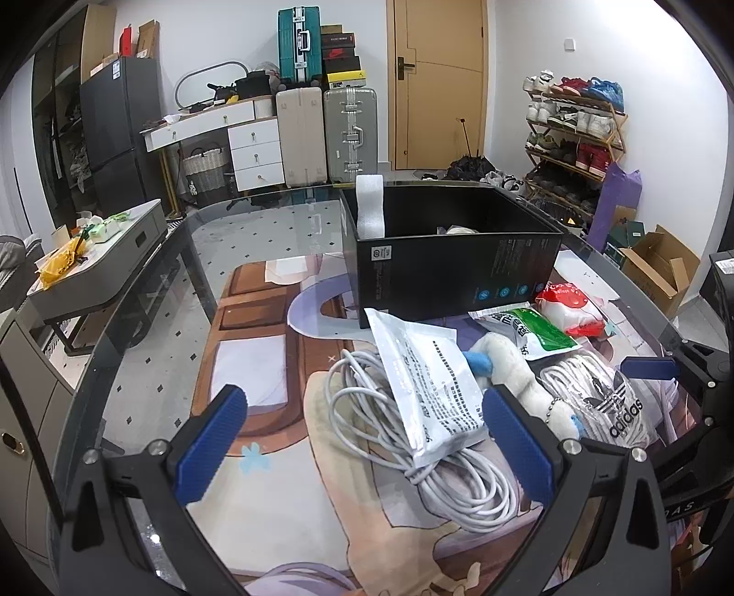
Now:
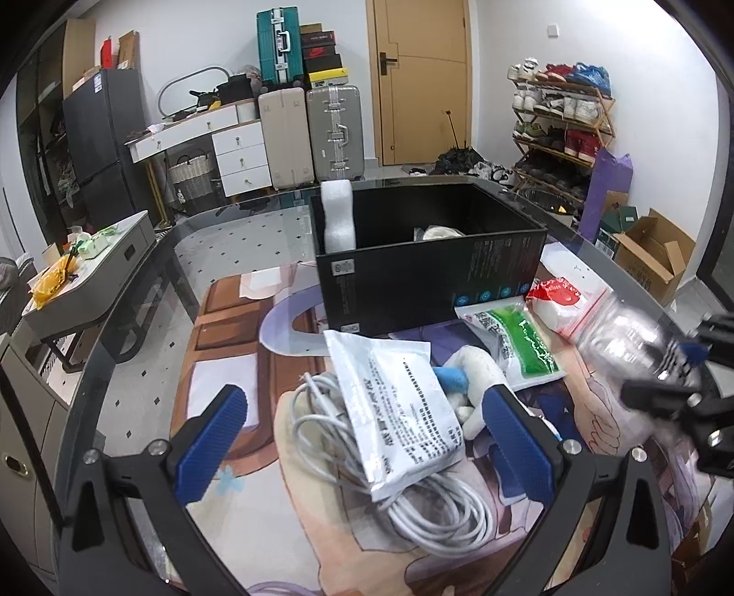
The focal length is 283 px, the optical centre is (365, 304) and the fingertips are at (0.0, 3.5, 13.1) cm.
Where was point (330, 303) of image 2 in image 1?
[363, 288]
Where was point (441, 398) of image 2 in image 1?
[470, 378]
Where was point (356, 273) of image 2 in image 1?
[392, 260]
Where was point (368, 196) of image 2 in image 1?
[396, 192]
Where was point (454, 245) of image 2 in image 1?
[481, 241]
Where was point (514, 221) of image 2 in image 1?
[532, 224]
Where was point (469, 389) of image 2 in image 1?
[494, 373]
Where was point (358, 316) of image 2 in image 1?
[390, 302]
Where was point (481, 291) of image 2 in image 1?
[501, 287]
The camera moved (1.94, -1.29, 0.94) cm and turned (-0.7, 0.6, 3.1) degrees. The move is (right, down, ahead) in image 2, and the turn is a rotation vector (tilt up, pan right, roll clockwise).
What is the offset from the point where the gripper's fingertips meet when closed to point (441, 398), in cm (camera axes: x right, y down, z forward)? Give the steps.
Match in image 1: (470, 378)
Lens distortion: small
Corrected for the turn = (470, 378) rotated by (0.7, -0.6, -3.1) degrees = (470, 368)
Shift in y = 368 - 398 = -30 px
Pixels from centre = 368 - 304 = 64 px
Depth = (focal length * move down - pixels from centre * move ahead) / shift = (283 * (-1.29) - 64 * 0.94) / (-30) = (-365.07 - 60.16) / (-30) = -425.23 / (-30) = 14.2 cm
Right of the camera: about 4.1 cm
Down from the camera: about 5.0 cm
From the fingertips = (right, down, depth) - fingertips = (4.1, 5.0, 14.2) - (0.0, 3.5, 13.1) = (4.1, 1.5, 1.1) cm
Would closing now pinch that exact spot? maybe
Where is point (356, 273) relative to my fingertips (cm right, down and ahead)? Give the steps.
Match in image 1: (392, 260)
Lens distortion: small
Corrected for the turn = (392, 260) rotated by (0.7, -0.6, -3.1) degrees = (387, 255)
Shift in x = 387 - 356 = 31 px
Pixels from centre = 387 - 365 = 22 px
Depth = (focal length * move right - pixels from centre * move ahead) / shift = (283 * 1.94 - 22 * 0.94) / 31 = (549.02 - 20.68) / 31 = 528.34 / 31 = 17.0 cm
Right of the camera = (x - centre x) * depth / focal length = (356 - 365) * 17.0 / 283 = -0.5 cm
Down from the camera = (y - centre y) * depth / focal length = (273 - 304) * 17.0 / 283 = -1.9 cm
From the fingertips = (right, down, depth) - fingertips = (-0.5, -1.9, 17.0) - (0.0, 3.5, 13.1) = (-0.5, -5.4, 3.9) cm
Would closing now pinch that exact spot? no
